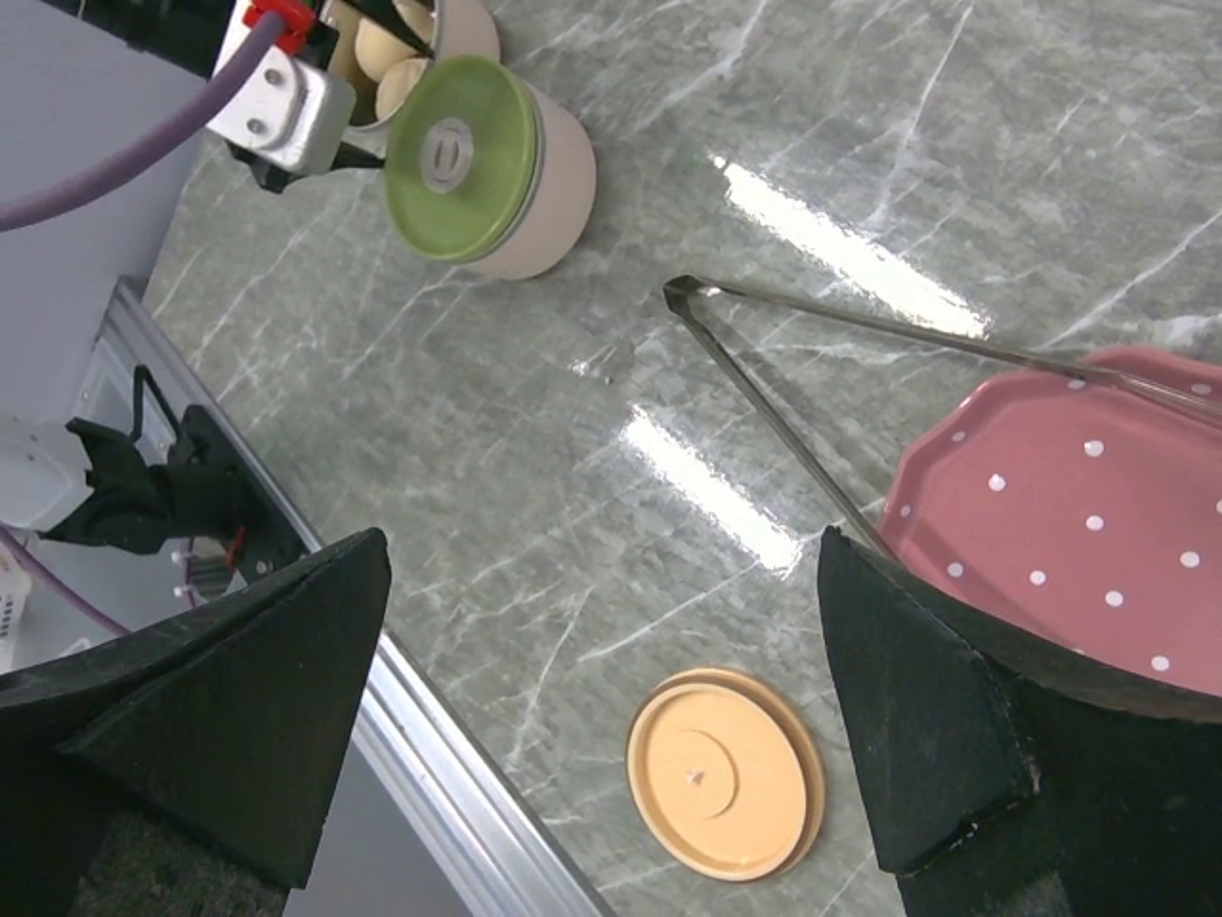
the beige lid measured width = 11 centimeters.
